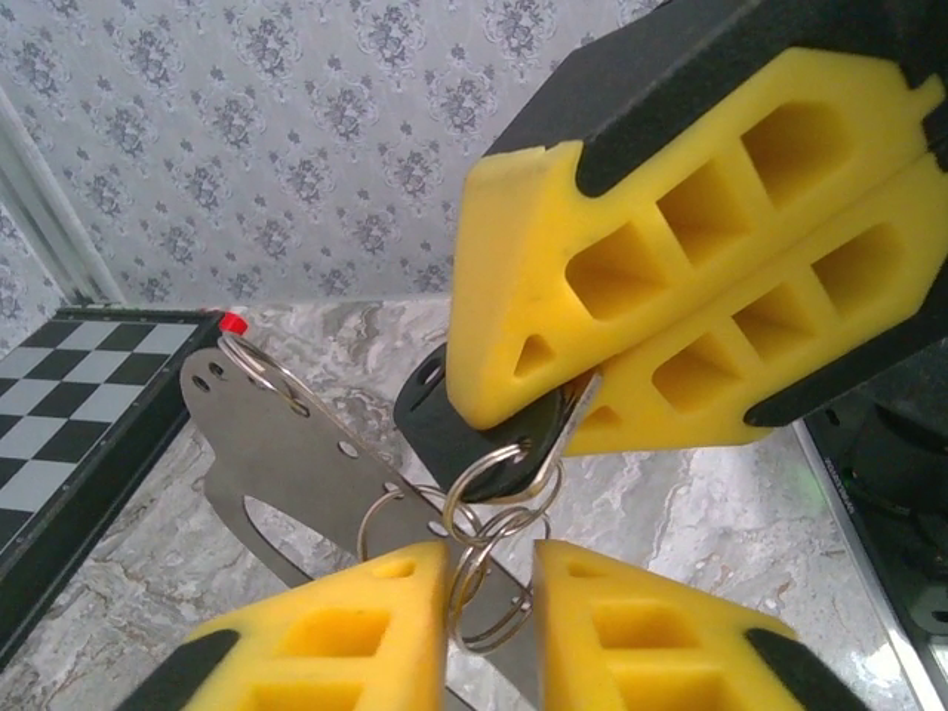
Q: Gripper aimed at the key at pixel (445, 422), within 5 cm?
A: yep
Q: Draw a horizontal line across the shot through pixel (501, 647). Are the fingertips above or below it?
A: above
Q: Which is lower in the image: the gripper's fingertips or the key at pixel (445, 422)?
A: the gripper's fingertips
